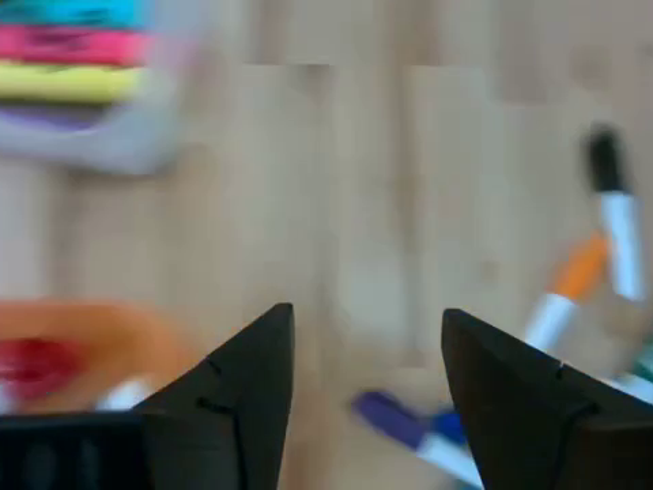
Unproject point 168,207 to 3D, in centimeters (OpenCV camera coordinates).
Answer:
(-7.8, -1.8, 21.7)

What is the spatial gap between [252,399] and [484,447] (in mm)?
47

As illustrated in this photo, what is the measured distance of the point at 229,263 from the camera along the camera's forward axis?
213 mm

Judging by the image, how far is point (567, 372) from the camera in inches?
2.81

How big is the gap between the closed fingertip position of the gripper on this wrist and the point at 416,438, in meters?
0.107

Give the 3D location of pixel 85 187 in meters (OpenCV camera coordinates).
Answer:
(-0.119, -0.029, 0.219)

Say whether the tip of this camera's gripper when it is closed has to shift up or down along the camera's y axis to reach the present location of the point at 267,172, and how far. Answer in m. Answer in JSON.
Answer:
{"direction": "up", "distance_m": 0.057}

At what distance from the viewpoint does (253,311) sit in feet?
0.685

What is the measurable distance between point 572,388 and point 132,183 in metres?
0.210

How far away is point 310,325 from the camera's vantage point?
0.208 metres

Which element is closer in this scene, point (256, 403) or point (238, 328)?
point (256, 403)

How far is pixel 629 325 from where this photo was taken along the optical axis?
21.1cm

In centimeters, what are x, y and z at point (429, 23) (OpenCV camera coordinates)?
(5.6, -12.1, 24.1)

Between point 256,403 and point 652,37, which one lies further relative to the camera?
point 652,37

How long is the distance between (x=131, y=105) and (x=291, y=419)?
14.7 cm

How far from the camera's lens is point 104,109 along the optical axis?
219mm

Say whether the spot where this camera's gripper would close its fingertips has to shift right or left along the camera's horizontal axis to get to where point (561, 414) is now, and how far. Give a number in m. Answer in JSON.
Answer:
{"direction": "right", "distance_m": 0.021}

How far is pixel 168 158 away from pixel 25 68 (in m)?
0.077

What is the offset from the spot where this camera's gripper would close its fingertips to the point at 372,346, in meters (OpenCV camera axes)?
(0.010, 0.028, 0.098)

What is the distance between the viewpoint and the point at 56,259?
211mm

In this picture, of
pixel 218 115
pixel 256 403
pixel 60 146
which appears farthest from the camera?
pixel 218 115

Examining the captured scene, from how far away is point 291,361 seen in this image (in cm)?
9.7

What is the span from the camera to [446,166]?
0.738ft

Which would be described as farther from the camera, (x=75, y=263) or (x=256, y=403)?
(x=75, y=263)

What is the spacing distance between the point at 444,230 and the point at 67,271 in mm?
183

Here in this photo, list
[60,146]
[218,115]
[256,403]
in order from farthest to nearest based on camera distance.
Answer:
[218,115] → [60,146] → [256,403]

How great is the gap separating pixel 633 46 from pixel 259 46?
20.7cm
